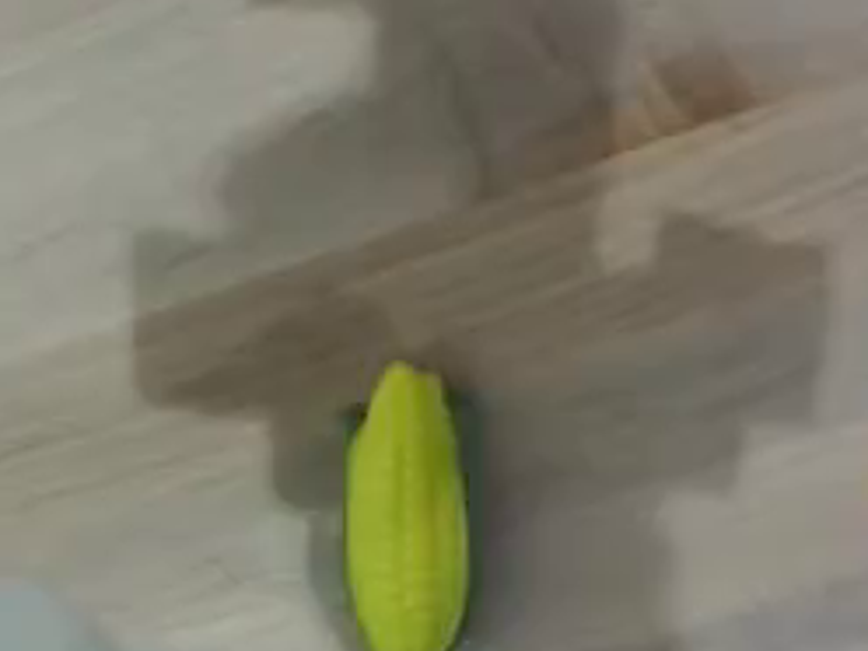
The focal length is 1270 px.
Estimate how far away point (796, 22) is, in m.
0.334
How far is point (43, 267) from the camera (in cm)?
35.2
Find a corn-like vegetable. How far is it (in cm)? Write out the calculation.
Location: (404, 516)
Edges: (344, 533), (470, 533)
Apparent size = 470 - 344 = 126 px
True size: about 3.4 cm
Depth = focal length * true size / apparent size = 1270 * 3.4 / 126 = 34.3 cm
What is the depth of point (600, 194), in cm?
34.4
